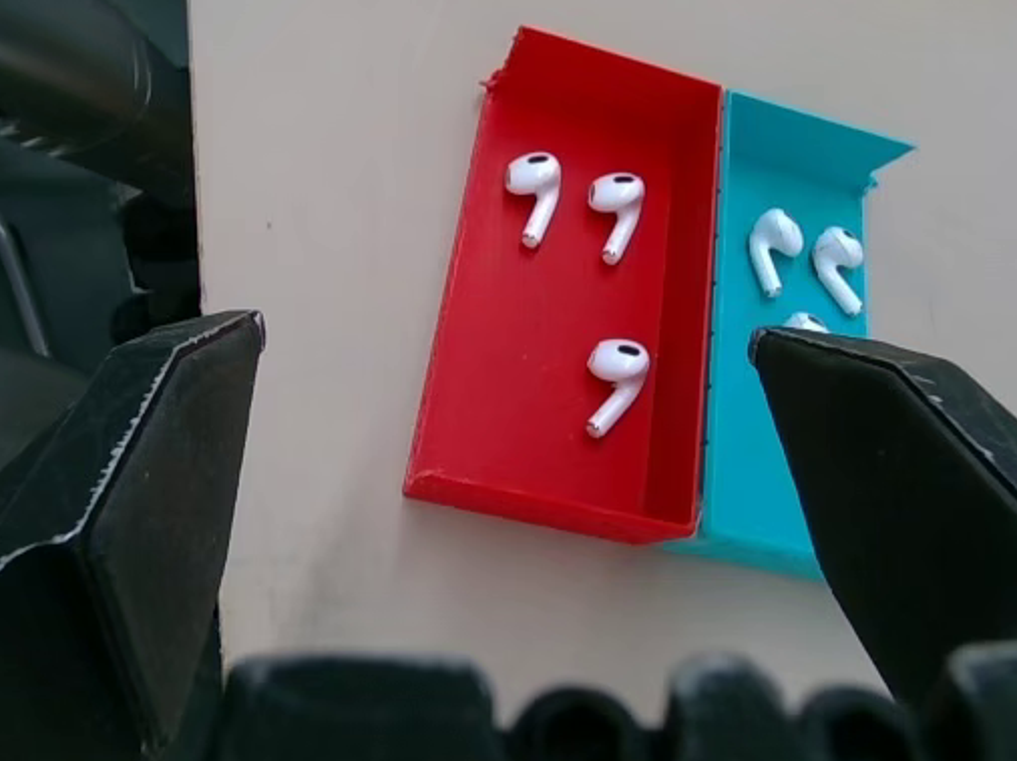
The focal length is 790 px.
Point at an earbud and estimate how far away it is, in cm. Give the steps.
Position in the image: (620, 362)
Edges: (618, 340), (618, 418)
Apparent size = 418 - 340 = 78 px
True size ~ 2.4 cm
Depth = focal length * true size / apparent size = 790 * 2.4 / 78 = 24.3 cm
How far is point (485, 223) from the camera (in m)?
0.262
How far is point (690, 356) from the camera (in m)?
0.234
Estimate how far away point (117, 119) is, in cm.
48.2
